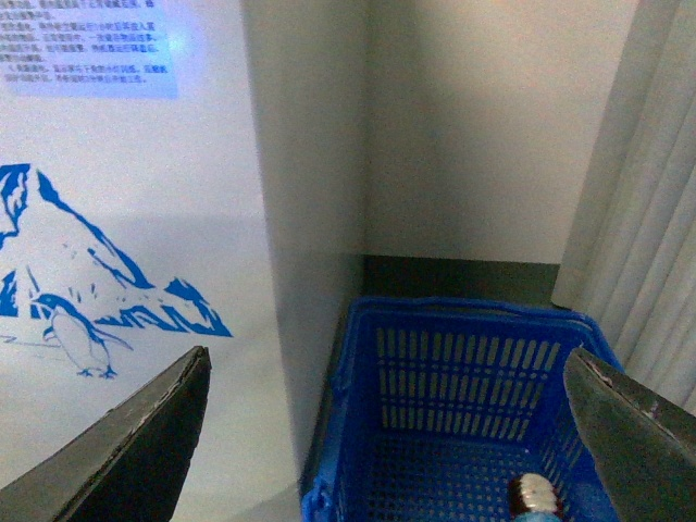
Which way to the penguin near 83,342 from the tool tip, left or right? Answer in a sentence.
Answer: To bring the tool in line with the penguin near 83,342, nudge it left.
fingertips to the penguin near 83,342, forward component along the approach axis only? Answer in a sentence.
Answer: Along the tool axis, the penguin near 83,342 sits beyond the tool tip by 0.164 m.
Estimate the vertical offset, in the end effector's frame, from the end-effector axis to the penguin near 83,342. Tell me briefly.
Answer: Shift 0.133 m down.
